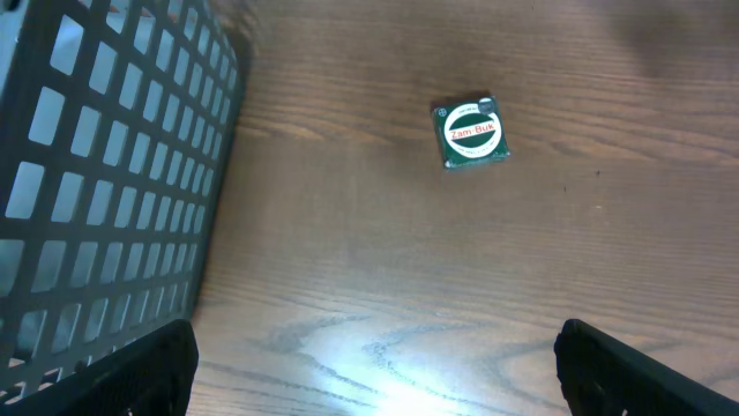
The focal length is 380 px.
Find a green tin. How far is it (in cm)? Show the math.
Position in the image: (468, 123)
Endpoints: (438, 140), (502, 126)
Size in pixels = √((502 - 438)² + (140 - 126)²) = 66 px
Actual size ≈ 6.5 cm
Distance = focal length × actual size / size in pixels = 380 × 6.5 / 66 = 37.4 cm
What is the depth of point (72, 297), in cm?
20.5
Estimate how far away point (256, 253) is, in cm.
40.0
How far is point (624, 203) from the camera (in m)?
0.379
